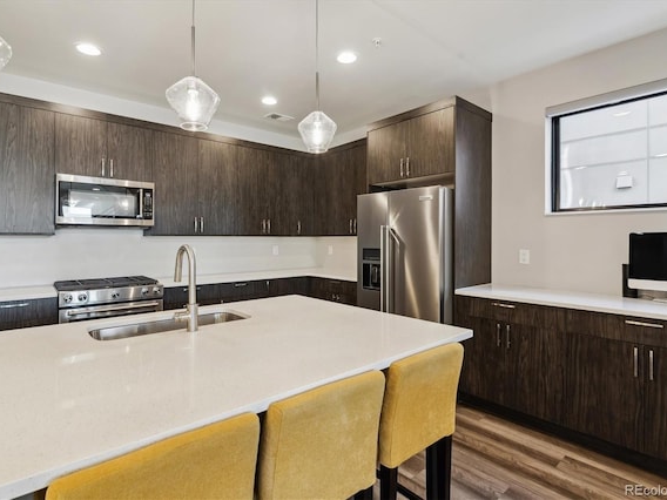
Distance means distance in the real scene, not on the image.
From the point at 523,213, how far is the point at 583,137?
2.34 feet

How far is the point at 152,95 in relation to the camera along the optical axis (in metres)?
3.58

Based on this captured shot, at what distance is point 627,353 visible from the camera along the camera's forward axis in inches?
88.5

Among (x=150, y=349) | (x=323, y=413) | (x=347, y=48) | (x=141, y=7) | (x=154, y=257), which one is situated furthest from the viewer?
(x=154, y=257)

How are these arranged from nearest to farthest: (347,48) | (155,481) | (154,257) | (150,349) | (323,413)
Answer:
(155,481), (323,413), (150,349), (347,48), (154,257)

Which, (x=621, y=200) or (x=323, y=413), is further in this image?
(x=621, y=200)

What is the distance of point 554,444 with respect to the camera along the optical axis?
2480 millimetres

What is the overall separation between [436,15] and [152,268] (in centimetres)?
339

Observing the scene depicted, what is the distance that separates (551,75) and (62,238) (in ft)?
14.6

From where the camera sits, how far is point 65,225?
3.23 m

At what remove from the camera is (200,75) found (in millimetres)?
3175

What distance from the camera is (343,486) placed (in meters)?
1.17

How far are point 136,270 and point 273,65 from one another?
2400 millimetres

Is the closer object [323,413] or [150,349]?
[323,413]

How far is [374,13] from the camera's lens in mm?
2325

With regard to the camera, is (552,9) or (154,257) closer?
(552,9)

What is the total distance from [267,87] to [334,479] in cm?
323

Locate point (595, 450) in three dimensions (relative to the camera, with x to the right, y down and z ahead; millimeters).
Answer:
(1641, 1254, 2395)

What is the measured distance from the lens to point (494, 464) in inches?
88.6

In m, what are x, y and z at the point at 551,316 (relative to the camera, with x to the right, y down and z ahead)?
(1.45, 0.44, 2.55)

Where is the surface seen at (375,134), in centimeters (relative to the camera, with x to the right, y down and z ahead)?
(41, -115, 377)

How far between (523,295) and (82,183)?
3.68 meters

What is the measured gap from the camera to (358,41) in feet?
8.69
